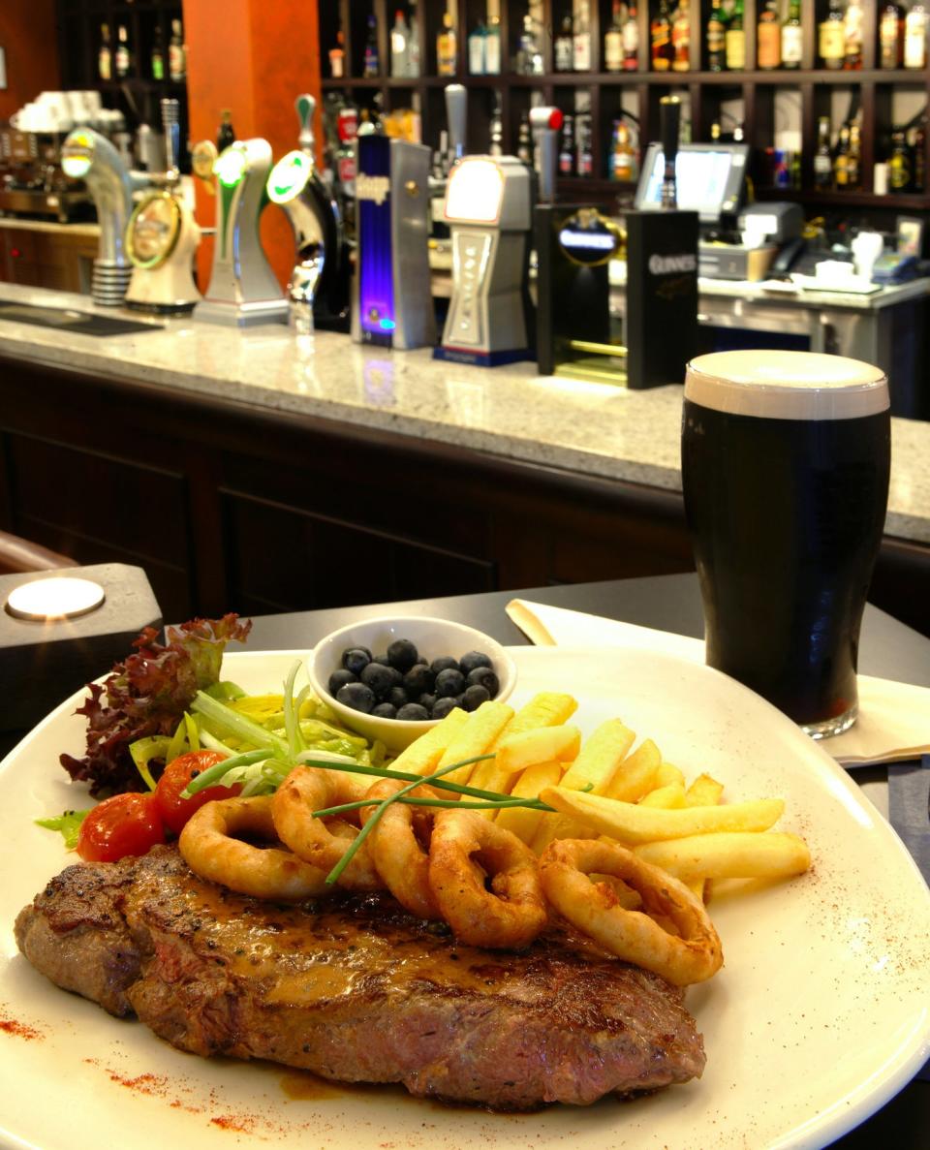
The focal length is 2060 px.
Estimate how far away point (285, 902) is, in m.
0.65
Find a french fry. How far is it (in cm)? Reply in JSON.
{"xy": [659, 822], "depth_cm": 69.0}
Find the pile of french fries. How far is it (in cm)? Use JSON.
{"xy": [609, 792], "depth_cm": 73.3}
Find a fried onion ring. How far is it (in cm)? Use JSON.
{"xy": [627, 923], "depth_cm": 61.9}
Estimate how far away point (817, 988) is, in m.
0.63
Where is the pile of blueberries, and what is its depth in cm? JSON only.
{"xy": [412, 682], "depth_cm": 83.4}
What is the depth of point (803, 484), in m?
0.77
